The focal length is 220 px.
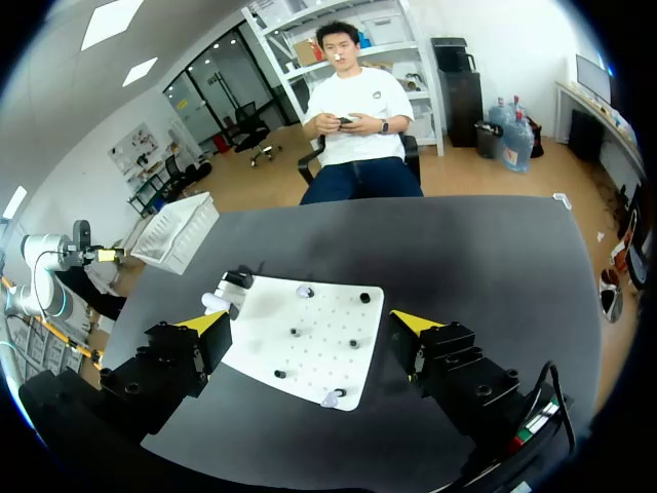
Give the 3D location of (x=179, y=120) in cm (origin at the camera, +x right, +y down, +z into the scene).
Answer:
(-290.0, -251.1, 341.1)

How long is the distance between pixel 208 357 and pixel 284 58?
2.220m

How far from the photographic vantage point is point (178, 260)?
468mm

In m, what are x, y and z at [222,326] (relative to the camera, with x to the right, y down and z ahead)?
(-0.046, 0.042, 0.093)

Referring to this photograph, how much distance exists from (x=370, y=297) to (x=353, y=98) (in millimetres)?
957

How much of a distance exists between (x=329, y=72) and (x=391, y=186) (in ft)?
5.312

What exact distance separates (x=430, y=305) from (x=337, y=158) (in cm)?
85.6

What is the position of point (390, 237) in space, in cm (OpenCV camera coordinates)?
(11.3, -0.3, 32.0)

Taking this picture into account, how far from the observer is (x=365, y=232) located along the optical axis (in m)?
0.347

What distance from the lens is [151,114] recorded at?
9.066 feet

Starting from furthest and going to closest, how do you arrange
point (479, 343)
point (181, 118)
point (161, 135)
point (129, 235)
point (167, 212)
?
point (181, 118), point (161, 135), point (129, 235), point (167, 212), point (479, 343)

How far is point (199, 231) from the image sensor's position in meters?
0.530

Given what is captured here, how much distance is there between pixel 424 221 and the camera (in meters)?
0.315

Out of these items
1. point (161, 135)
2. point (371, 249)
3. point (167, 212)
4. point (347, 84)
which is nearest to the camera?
point (371, 249)

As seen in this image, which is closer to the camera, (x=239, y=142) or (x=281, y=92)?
(x=239, y=142)

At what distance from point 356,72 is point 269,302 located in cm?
107.6

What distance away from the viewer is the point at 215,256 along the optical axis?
1.545ft

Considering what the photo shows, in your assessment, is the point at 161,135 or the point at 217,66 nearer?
the point at 217,66

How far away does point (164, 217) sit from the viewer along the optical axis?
27.20 inches

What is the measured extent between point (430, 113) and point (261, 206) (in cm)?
176.7

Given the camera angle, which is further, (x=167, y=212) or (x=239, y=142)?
(x=239, y=142)

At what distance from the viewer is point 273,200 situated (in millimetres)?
2023

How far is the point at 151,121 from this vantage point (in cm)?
280.5
